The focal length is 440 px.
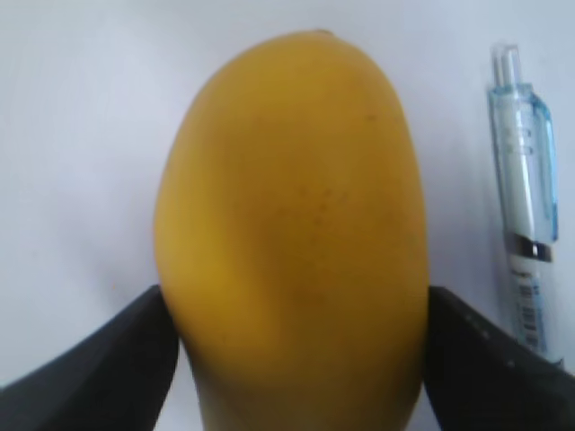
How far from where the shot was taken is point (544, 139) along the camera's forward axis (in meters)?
0.13

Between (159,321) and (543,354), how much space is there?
0.11 metres

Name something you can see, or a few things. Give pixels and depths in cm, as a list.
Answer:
- mango (292,233): 8.1 cm

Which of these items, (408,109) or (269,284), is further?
(408,109)

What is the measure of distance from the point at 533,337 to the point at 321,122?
0.10 metres

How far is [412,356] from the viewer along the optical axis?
0.10 meters

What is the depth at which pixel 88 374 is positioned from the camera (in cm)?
7.6

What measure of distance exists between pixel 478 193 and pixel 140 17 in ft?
0.37

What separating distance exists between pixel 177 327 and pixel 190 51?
3.10 inches

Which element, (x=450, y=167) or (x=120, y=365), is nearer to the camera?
(x=120, y=365)

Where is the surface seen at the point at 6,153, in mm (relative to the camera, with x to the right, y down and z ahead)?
(-87, -14, 137)

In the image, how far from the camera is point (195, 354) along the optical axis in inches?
3.76

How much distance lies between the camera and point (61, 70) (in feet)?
0.43

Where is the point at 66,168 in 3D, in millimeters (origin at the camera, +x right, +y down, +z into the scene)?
(-69, -10, 138)

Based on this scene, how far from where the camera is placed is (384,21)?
0.420ft

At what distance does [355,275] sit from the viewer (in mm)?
82

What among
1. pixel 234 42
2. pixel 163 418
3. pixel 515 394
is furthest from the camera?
pixel 163 418

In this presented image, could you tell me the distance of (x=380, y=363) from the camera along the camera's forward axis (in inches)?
3.45
